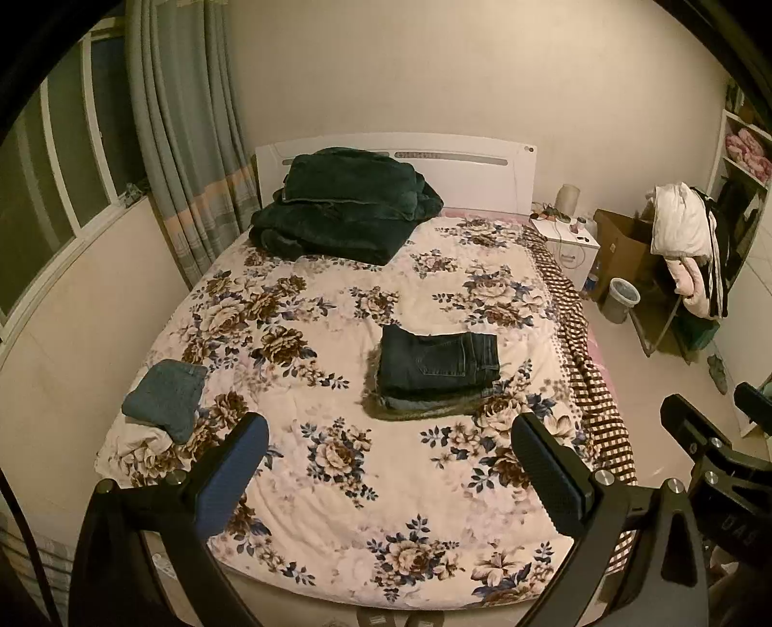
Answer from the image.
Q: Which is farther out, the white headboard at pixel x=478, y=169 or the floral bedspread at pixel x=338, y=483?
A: The white headboard.
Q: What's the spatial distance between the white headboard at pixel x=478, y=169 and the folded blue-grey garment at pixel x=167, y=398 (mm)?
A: 1954 millimetres.
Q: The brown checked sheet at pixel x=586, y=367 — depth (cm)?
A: 86.1 centimetres.
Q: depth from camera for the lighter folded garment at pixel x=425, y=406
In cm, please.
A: 73.8 centimetres.
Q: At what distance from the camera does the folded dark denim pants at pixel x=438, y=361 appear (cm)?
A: 75.3 centimetres.
